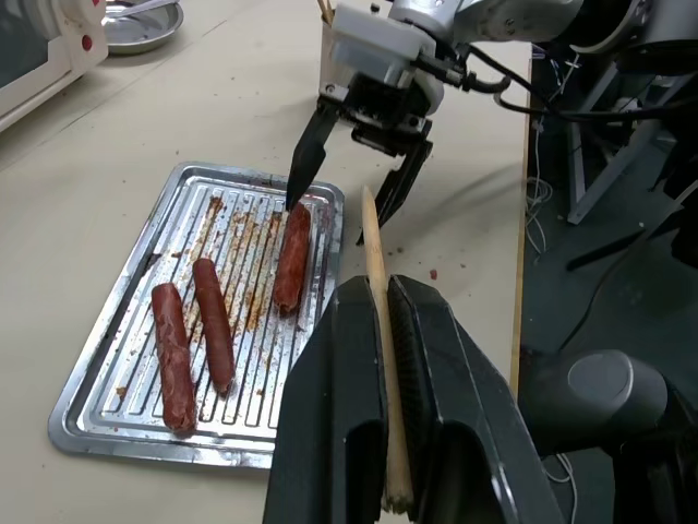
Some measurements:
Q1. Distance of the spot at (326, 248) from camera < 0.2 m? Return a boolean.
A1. False

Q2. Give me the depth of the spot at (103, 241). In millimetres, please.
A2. Looks like 303 mm.

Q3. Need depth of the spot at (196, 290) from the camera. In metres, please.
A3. The camera is 0.279 m from the spot at (196, 290).

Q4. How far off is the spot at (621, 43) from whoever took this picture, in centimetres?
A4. Roughly 29.5 cm.

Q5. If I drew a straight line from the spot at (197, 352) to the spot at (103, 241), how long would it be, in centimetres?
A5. Just about 11.8 cm.

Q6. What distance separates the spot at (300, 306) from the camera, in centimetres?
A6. Roughly 28.6 cm.

